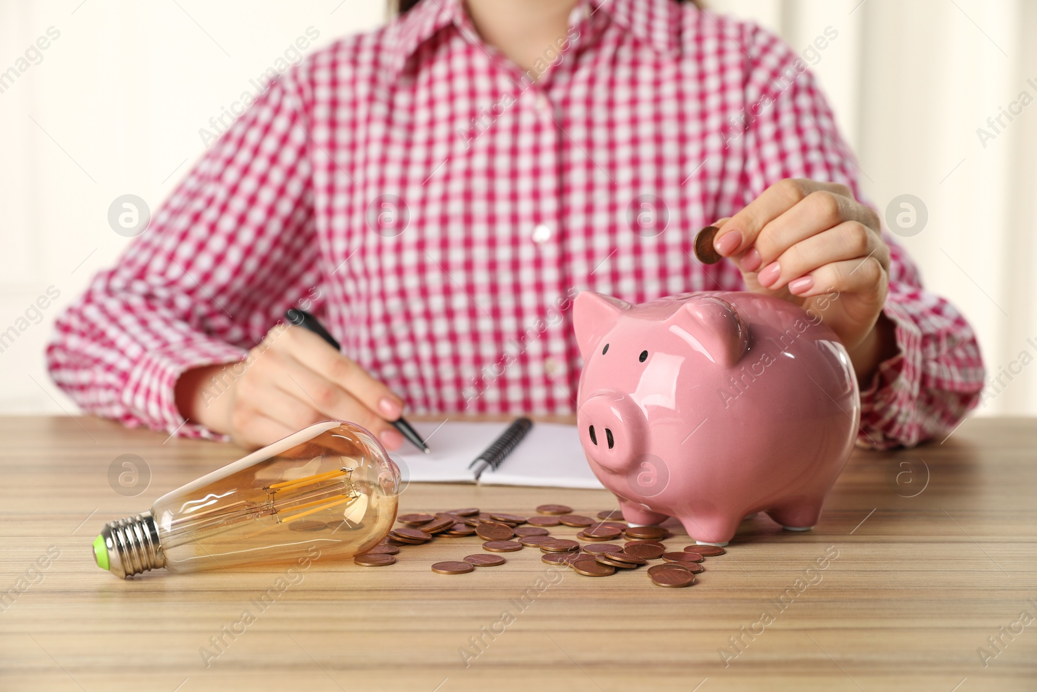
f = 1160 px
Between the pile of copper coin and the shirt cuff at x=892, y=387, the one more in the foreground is the pile of copper coin.
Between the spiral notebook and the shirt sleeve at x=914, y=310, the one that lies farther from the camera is the shirt sleeve.
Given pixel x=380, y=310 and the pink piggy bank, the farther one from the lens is pixel x=380, y=310.
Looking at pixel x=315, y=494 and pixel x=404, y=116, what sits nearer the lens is pixel x=315, y=494.
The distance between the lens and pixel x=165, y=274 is 0.995 m.
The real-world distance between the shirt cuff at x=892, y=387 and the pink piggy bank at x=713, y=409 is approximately 0.267 m.
